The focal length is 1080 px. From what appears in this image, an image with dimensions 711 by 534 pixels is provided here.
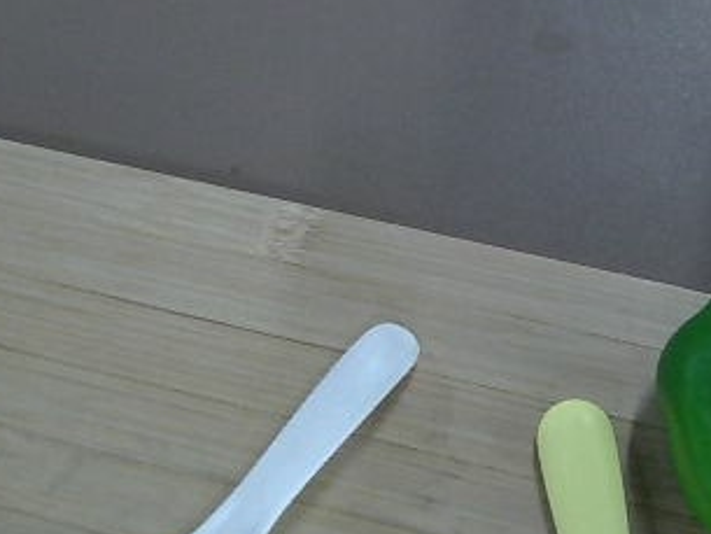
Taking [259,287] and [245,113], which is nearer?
[259,287]

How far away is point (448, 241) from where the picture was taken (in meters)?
0.33

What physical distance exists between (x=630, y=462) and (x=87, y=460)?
6.34 inches

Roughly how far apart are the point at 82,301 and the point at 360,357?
90mm

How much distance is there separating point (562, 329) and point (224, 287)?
0.10 meters

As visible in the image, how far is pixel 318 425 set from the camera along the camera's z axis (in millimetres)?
317

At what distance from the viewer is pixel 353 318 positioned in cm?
33.1

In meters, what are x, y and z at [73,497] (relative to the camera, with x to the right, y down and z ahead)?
(-0.082, 0.068, 0.336)

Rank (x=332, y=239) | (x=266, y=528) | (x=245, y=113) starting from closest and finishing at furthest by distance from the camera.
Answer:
1. (x=266, y=528)
2. (x=332, y=239)
3. (x=245, y=113)

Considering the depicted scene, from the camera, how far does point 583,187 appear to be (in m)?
0.34

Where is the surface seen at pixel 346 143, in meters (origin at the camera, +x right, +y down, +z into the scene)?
(-0.003, -0.041, 0.359)

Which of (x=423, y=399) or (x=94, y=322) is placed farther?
(x=94, y=322)

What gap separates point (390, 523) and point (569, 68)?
0.513 feet

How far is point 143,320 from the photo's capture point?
0.34 meters

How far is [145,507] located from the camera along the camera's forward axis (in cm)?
33.1

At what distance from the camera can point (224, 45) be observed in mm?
373

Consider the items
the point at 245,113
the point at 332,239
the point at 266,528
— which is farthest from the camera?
the point at 245,113

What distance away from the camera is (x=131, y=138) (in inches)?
14.63

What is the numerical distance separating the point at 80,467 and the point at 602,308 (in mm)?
163

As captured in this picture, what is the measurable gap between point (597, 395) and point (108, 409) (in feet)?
0.48

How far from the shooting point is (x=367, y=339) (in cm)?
32.3

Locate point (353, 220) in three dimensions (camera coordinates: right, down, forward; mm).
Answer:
(-1, -15, 337)

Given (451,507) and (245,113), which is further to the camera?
(245,113)
